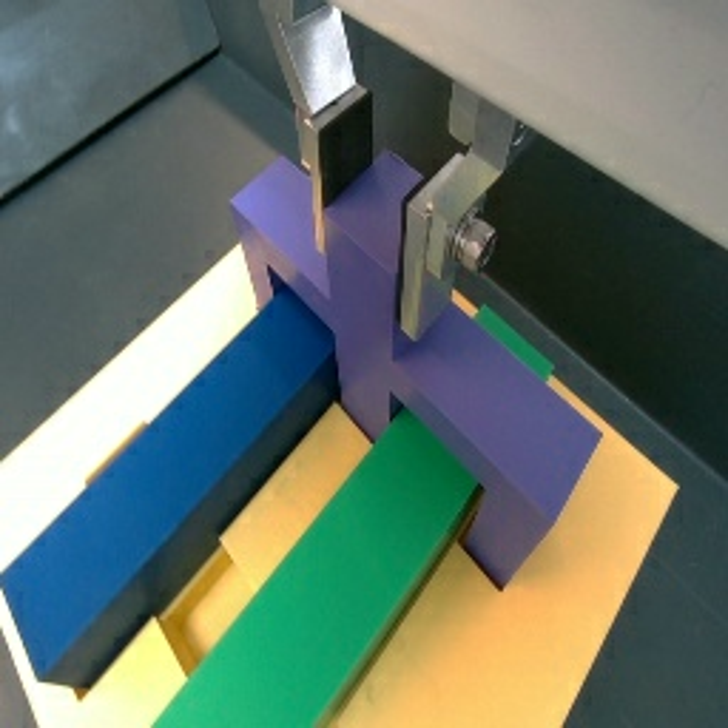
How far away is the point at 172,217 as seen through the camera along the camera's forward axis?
0.349m

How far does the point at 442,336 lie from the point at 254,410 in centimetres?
8.0

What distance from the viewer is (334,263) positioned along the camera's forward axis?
0.159 meters

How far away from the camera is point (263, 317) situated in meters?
0.203

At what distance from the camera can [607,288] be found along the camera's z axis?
24.8cm

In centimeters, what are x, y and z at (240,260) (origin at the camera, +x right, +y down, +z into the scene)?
(-6.6, -4.4, 25.4)

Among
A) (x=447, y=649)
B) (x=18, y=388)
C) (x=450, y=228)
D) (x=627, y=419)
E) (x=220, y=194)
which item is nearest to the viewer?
(x=450, y=228)

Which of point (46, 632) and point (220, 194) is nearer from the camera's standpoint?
point (46, 632)

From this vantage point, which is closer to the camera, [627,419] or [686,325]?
[686,325]

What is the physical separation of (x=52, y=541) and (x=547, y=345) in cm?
27.1

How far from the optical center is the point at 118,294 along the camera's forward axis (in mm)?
320

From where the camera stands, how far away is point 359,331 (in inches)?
6.68

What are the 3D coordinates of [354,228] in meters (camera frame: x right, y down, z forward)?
(-0.001, -0.032, 0.142)

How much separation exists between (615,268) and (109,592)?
0.866 feet

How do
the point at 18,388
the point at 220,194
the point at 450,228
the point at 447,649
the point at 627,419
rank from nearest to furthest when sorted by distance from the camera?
the point at 450,228, the point at 447,649, the point at 627,419, the point at 18,388, the point at 220,194

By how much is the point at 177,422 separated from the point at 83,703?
86mm

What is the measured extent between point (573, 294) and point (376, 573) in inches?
7.35

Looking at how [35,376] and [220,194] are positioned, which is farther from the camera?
[220,194]

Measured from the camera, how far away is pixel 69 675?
158 mm

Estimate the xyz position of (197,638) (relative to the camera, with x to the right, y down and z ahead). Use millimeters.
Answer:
(-71, 92, 197)

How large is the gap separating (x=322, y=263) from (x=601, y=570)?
0.146 metres

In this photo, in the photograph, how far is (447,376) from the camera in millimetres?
158

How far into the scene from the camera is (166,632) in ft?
0.592
